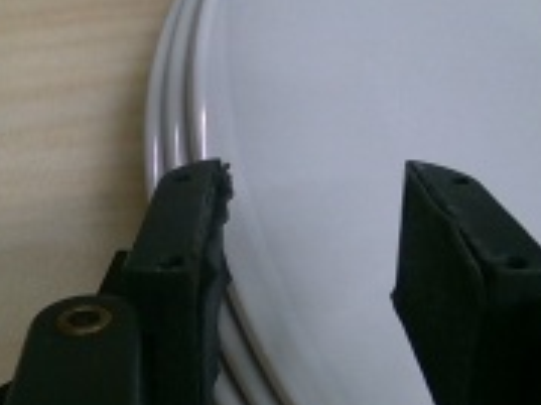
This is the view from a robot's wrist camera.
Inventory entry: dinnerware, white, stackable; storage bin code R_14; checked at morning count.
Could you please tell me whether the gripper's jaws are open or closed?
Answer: They are open.
How far from the camera would you say the spot at x=152, y=164 is? Round it. Use a full sentence.
Answer: The camera sees the spot at x=152, y=164 at a depth of 12 centimetres.
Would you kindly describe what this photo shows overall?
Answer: The photo looks down at a stack of pale, round plates resting on a light surface with a wood-like grain. Two dark gripper jaws reach in from the bottom of the view, with the left one near the rims of the plates.
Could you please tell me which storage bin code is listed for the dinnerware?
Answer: The listed storage bin code is R_14.
How far back from the lens is the top plate located at x=463, y=49? Round it. Use a full sentence.
Answer: The camera's distance to the top plate located at x=463, y=49 comes out to 21 centimetres.
